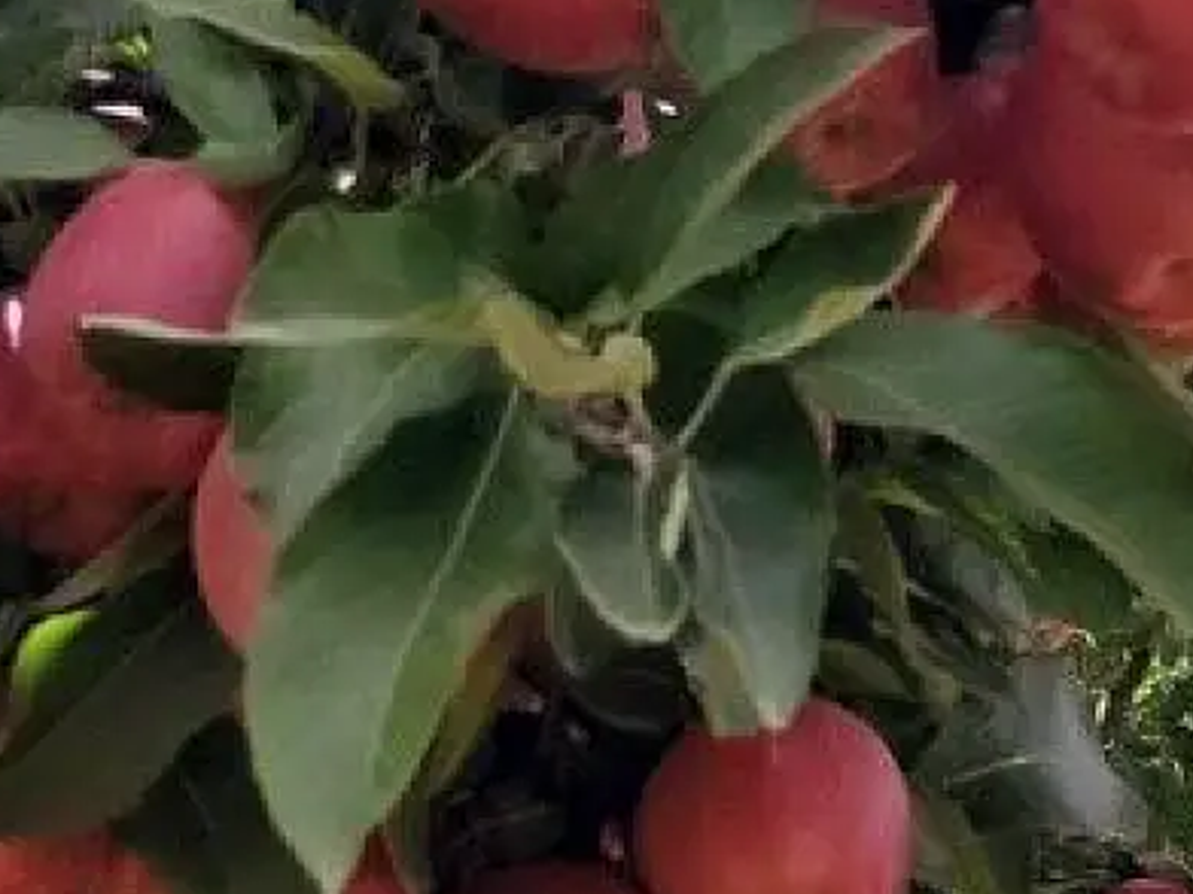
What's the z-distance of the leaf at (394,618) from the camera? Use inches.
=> around 28 inches
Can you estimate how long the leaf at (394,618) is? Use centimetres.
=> around 9 centimetres
